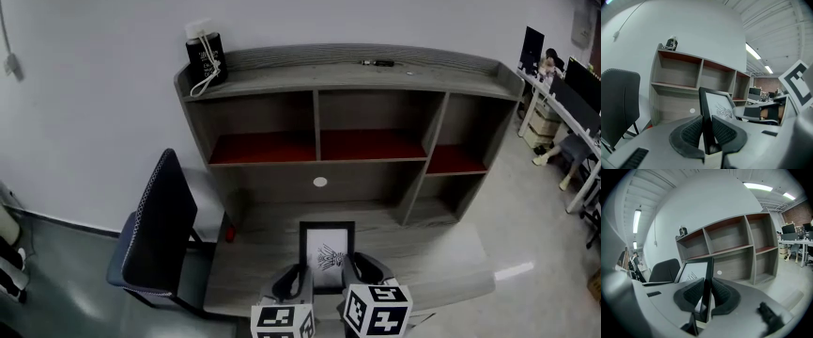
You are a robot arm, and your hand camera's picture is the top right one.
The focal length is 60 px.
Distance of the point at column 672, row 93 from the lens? About 42.7 cm.
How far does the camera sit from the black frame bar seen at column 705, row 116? I'd estimate 11.4 cm.
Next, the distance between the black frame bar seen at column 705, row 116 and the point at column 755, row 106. I get 10.0 cm.
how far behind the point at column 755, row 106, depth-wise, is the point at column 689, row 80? Something like 38.5 cm.
